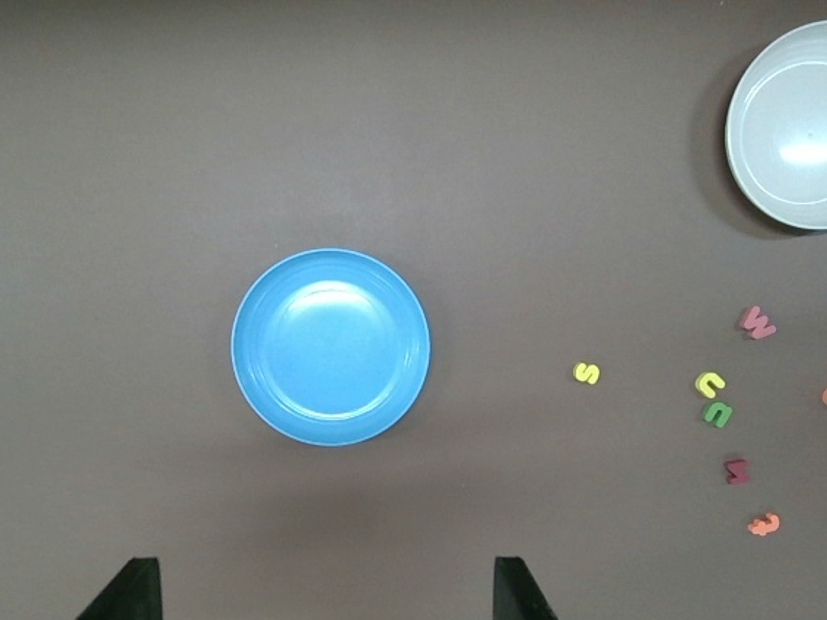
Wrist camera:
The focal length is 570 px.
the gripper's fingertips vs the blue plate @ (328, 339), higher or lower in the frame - lower
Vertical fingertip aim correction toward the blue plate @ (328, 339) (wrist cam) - up
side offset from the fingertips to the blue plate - left: 3 centimeters
